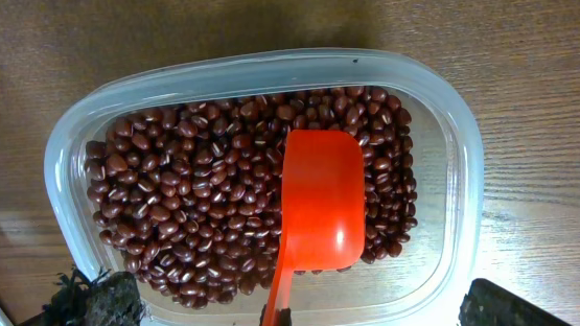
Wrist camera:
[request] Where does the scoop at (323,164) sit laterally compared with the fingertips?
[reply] Right 6 millimeters.
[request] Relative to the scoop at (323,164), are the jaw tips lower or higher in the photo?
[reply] Lower.
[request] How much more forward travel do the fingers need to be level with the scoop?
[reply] 42 millimeters.
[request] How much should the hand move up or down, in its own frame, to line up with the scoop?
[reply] Up 21 millimeters.
